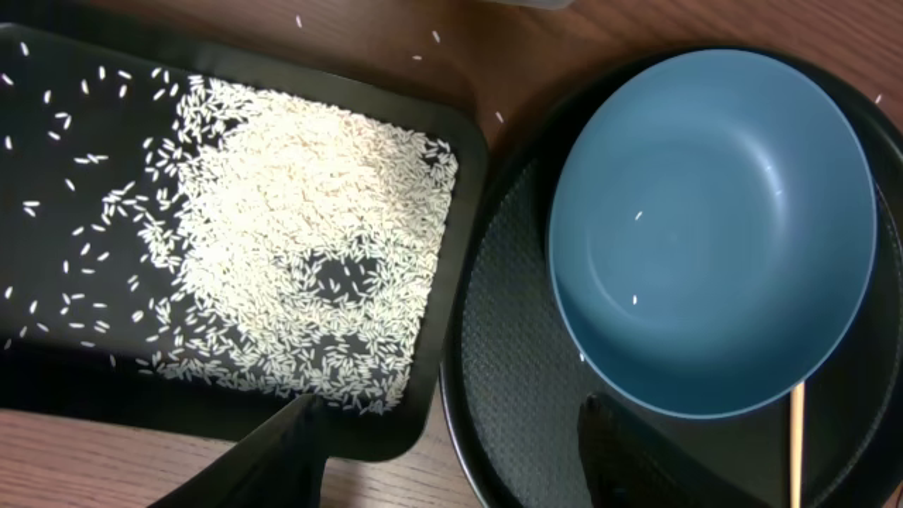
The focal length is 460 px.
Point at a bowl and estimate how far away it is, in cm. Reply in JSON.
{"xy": [713, 219], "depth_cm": 29.6}
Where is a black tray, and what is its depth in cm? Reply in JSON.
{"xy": [61, 380], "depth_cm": 23.7}
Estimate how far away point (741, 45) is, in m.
0.297
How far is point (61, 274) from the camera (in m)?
0.241
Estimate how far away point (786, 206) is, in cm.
29.2
